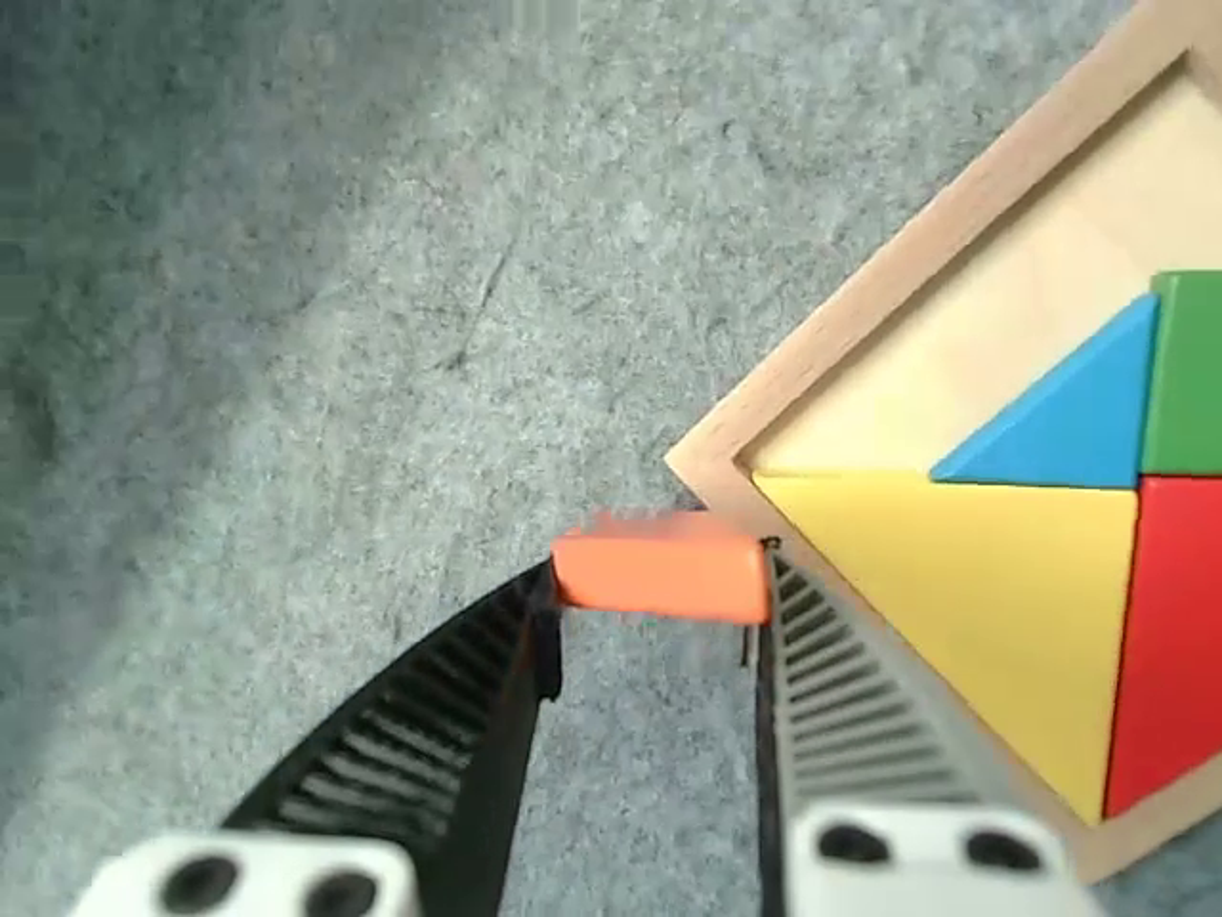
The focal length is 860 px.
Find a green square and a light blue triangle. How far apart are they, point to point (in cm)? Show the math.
Green square: pixel (1186, 386), depth ~ 14.9 cm
Light blue triangle: pixel (1072, 430), depth ~ 15.5 cm
Difference in the image plane ~ 1.8 cm
Depth difference = 15.5 - 14.9 = 0.6 cm
Straight-line distance = sqrt(difference in the image plane**2 + depth difference**2) = sqrt(1.8**2 + 0.6**2) = 1.9 cm
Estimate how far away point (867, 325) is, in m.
0.160
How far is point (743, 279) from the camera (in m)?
0.172
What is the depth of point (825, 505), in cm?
16.8
